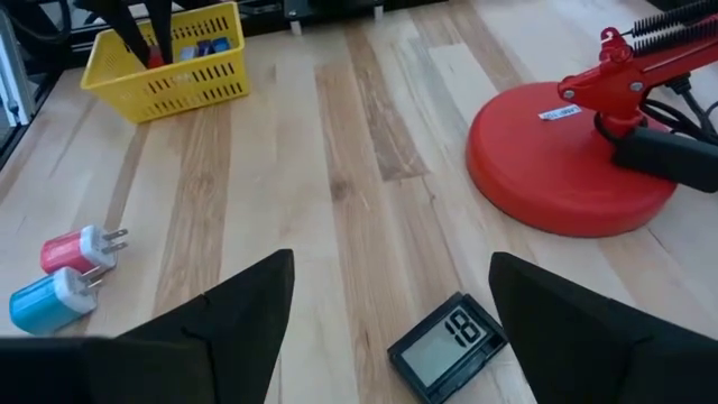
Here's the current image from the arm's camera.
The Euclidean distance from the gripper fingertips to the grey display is 120 mm.
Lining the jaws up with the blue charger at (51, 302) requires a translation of 209 mm to the left and 85 mm down.
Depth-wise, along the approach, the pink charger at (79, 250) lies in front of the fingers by 128 mm.
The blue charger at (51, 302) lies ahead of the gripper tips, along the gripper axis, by 98 mm.
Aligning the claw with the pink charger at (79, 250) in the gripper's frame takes 206 mm to the left and 63 mm down.
